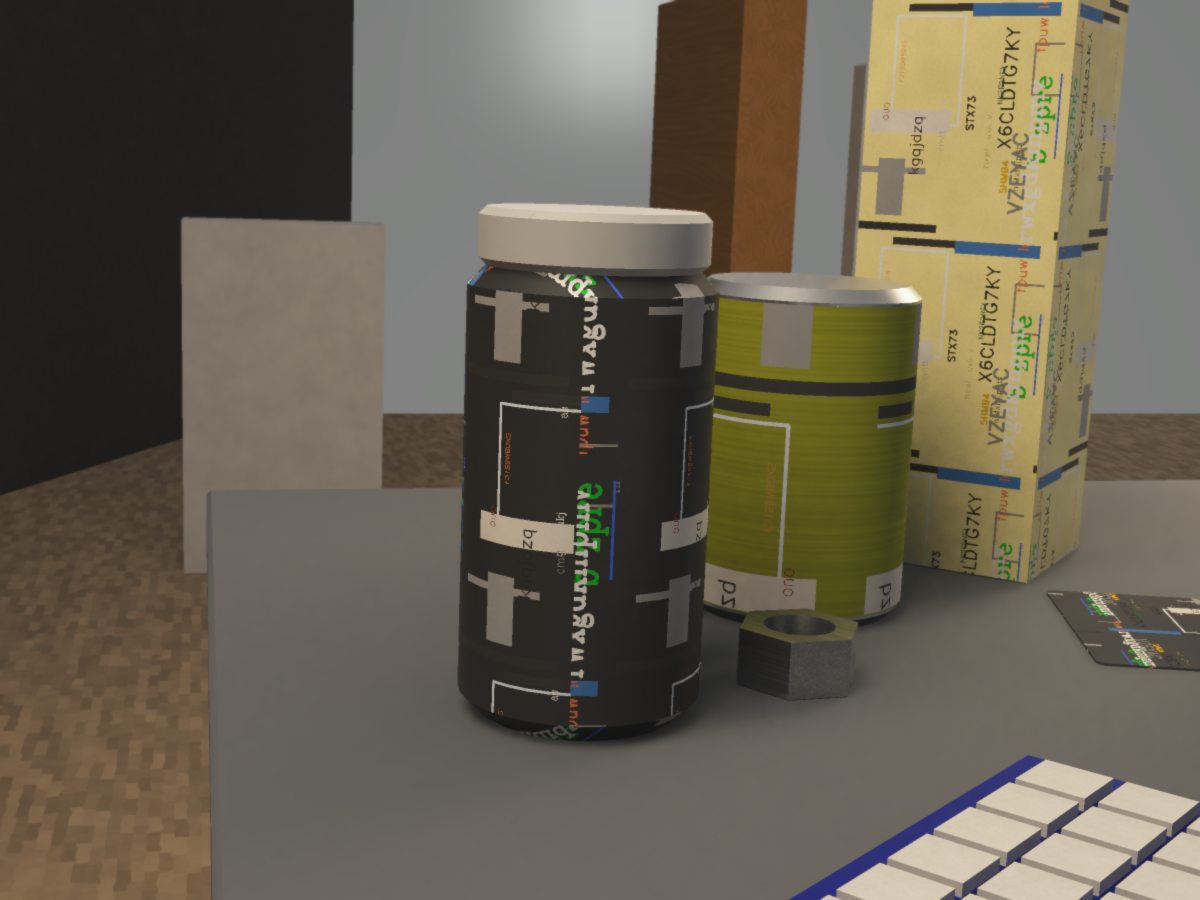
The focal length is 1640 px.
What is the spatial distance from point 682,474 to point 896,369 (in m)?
0.13

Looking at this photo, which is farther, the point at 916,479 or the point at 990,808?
the point at 916,479

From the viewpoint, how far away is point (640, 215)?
0.40 meters

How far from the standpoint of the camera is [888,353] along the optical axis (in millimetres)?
515

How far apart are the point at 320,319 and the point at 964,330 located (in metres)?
2.47

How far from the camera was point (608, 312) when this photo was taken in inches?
15.57

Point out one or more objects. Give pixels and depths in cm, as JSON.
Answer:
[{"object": "jar", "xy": [586, 468], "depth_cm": 40.2}, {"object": "nut", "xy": [796, 656], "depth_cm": 45.6}]

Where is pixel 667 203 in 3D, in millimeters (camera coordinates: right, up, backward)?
(164, 598, -3970)

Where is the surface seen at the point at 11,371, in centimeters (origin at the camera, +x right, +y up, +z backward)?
(-129.4, 17.3, -359.6)

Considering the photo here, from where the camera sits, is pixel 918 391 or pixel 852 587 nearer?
pixel 852 587

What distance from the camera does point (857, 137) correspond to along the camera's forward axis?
3.49m

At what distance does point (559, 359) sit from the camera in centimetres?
39.8

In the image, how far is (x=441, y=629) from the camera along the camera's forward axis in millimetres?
513

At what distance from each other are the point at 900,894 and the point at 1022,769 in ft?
0.28

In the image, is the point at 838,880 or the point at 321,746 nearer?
the point at 838,880

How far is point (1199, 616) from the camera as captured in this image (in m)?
0.56

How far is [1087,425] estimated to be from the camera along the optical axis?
2.110 feet

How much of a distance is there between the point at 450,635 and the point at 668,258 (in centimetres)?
16.2
